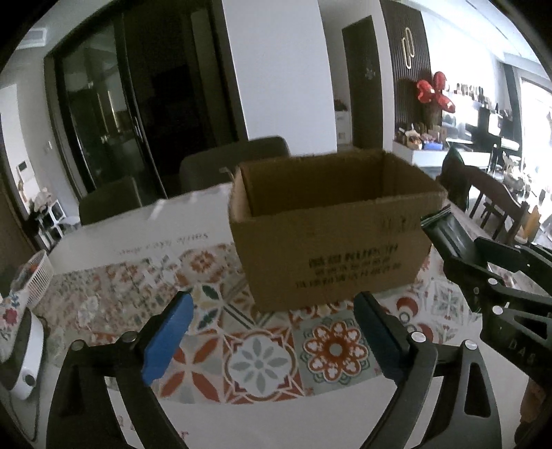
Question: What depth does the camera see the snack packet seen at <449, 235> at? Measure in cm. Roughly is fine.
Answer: ~13 cm

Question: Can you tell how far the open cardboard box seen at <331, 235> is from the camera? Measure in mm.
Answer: ~187 mm

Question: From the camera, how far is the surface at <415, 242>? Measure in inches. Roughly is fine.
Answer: ~8 in

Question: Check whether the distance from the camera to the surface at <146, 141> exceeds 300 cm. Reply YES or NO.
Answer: NO

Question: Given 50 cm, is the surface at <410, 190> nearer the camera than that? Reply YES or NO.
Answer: YES

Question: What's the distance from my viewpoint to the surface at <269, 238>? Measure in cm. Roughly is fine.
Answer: ~19 cm

